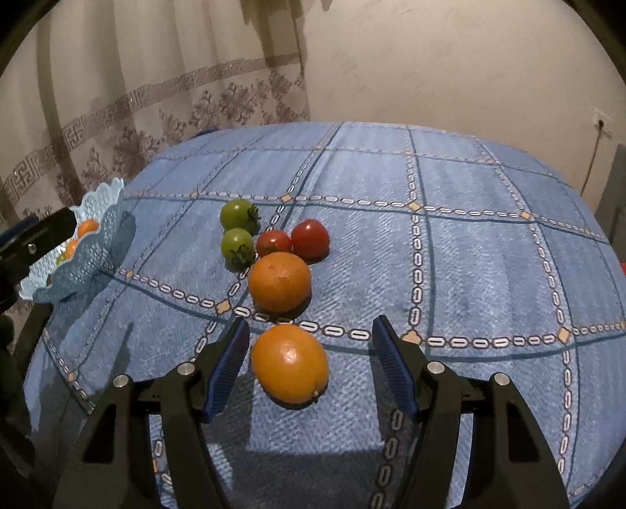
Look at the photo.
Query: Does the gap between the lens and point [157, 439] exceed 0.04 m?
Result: yes
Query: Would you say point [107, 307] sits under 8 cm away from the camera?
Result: no
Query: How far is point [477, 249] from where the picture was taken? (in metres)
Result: It's about 0.164 m away.
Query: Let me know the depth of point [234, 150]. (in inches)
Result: That's 13.8 in.
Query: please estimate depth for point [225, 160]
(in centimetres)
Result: Its depth is about 32.6 cm.
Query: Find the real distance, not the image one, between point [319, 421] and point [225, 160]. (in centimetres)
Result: It comes to 34.7 cm.
